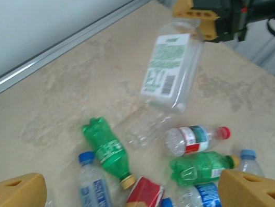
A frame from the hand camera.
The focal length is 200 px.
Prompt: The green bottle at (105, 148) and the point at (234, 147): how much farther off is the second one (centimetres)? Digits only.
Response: 11.2

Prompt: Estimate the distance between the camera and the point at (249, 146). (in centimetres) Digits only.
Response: 52.3

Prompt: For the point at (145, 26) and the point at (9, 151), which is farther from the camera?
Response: point at (145, 26)

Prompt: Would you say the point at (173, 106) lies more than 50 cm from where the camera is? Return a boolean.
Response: false

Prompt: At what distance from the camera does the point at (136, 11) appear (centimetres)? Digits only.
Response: 73.4

